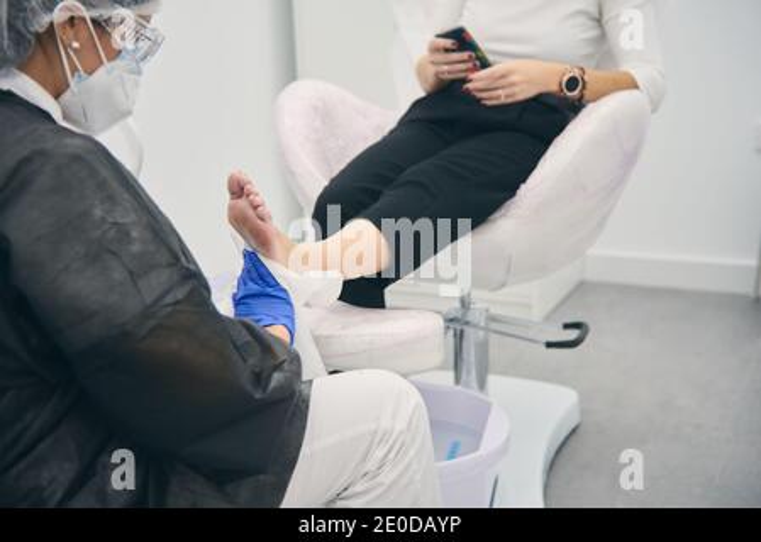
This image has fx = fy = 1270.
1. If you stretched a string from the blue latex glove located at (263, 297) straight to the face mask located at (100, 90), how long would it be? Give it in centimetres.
52.8 centimetres.
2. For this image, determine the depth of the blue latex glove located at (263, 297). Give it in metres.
2.441 metres.
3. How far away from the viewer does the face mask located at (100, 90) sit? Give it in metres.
2.139 metres.
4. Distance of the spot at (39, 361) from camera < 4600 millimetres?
Yep.
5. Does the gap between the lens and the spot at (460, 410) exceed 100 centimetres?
Yep.
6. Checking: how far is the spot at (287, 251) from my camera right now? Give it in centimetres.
253.7 centimetres.
